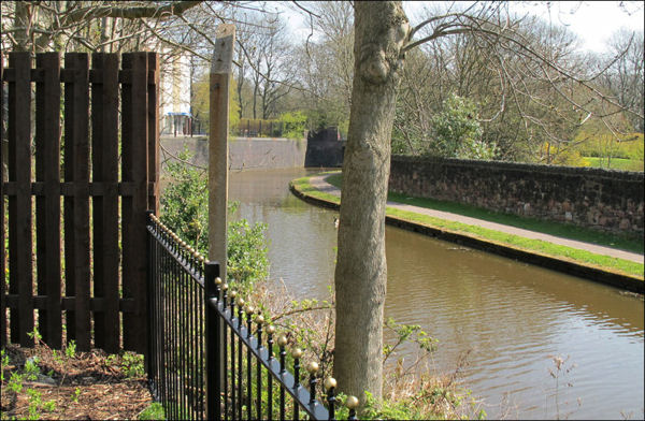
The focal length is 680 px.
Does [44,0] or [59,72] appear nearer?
[59,72]

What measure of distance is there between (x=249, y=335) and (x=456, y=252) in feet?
43.4

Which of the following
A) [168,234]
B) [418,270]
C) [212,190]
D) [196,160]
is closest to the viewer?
[168,234]

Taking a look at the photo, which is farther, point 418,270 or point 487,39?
point 418,270

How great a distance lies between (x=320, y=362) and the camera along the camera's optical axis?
213 inches

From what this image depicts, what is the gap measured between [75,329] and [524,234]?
13.1m

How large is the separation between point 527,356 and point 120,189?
528cm

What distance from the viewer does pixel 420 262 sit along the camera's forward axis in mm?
13992

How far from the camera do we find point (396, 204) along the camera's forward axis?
929 inches

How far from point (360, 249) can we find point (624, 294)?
810 centimetres

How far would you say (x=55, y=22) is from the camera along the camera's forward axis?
980cm

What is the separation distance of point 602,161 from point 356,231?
29.5 metres

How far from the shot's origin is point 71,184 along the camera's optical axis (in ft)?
15.9

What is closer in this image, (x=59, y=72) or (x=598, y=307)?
(x=59, y=72)

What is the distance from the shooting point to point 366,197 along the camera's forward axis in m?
4.40

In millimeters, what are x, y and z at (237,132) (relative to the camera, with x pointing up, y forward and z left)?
(6208, 54281, 6808)

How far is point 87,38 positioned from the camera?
401 inches

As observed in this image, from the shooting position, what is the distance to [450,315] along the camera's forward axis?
388 inches

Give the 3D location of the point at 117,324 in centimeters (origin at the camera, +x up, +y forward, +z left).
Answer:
(-82, 491, 148)

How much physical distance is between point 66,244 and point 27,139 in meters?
0.81

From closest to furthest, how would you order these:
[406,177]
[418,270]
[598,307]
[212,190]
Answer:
[212,190], [598,307], [418,270], [406,177]

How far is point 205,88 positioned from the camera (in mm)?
38562

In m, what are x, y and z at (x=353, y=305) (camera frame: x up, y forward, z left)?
(-0.64, 4.55, -0.20)
